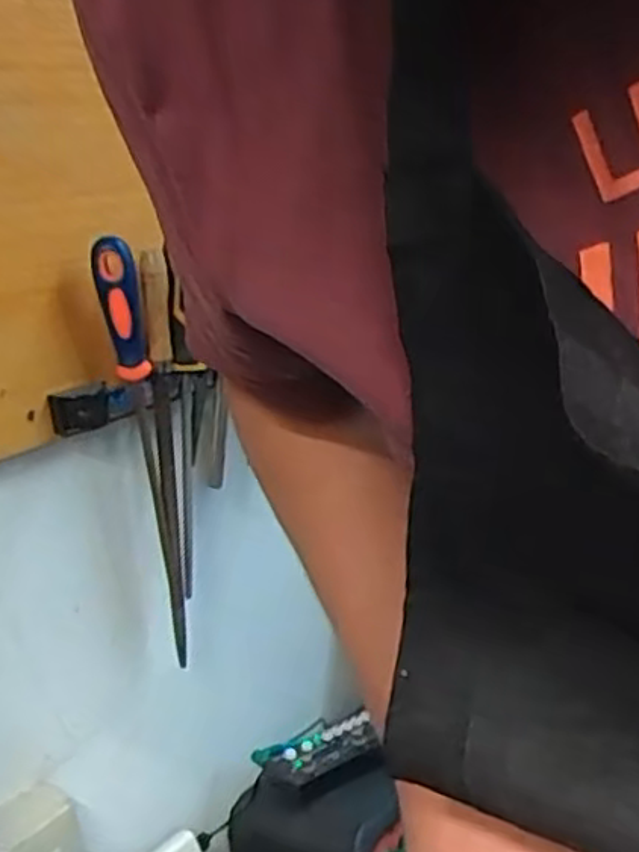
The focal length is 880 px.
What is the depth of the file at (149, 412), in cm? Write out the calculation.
Edges: (95, 240), (187, 653)
True size ~ 33.2 cm
Size in pixels = sqrt((187 - 95)**2 + (653 - 240)**2) = 423 px
Distance from the camera = focal length * true size / size in pixels = 880 * 33.2 / 423 = 69.1 cm
